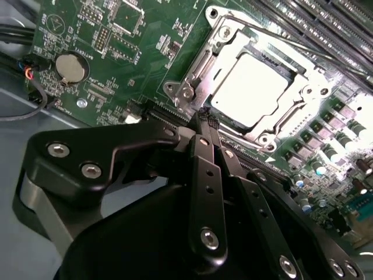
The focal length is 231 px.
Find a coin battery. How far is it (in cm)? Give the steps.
Position in the image: (71, 67)
Edge pixels: (58, 73), (86, 61)
Apparent size = √((86 - 58)² + (73 - 61)²) = 30 px
Real size ≈ 2.2 cm
Depth = focal length × real size / apparent size = 231 × 2.2 / 30 = 16.9 cm
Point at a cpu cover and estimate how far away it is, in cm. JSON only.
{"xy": [306, 88], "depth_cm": 15.5}
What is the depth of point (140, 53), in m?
0.16
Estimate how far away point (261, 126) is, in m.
0.17
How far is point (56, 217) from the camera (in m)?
0.07
